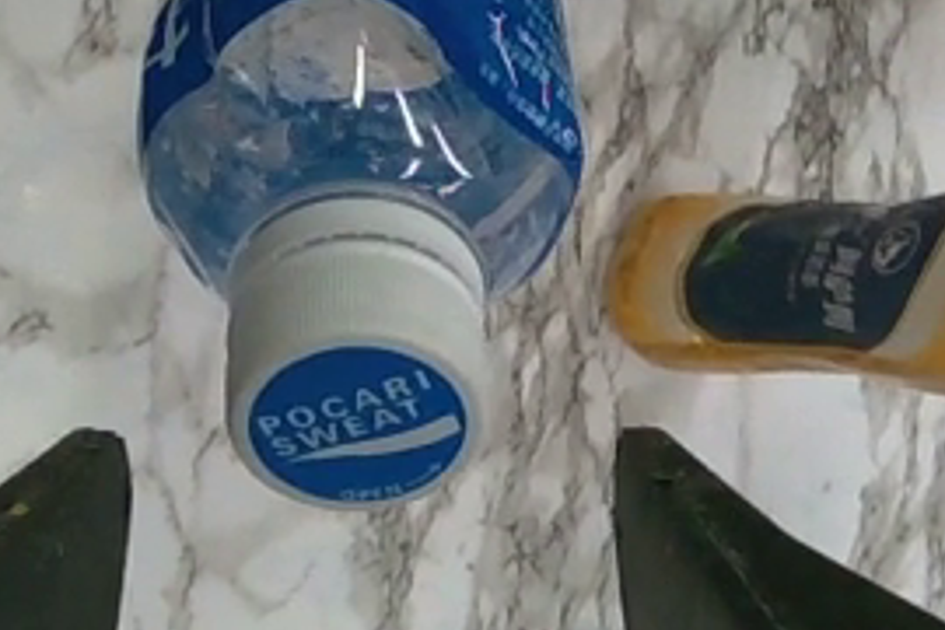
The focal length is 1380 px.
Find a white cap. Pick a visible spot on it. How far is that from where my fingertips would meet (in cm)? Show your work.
Where the fingertips would meet: pixel (366, 466), depth: about 14.9 cm
White cap: pixel (355, 295), depth: about 15.0 cm
Forward = object depth - fingertip depth = 15.0 - 14.9 = 0.1 cm
Right of the fingertips: about -0.1 cm
Down from the fingertips: about -1.8 cm
Total distance = sqrt(forward^2 + right^2 + down^2) = sqrt(0.1^2 + (-0.1)^2 + (-1.8)^2) = 1.8 cm
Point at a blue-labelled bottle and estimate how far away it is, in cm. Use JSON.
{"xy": [362, 145], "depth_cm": 17.1}
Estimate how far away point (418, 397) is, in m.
0.150
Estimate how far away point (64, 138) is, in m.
0.420
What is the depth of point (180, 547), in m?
0.439
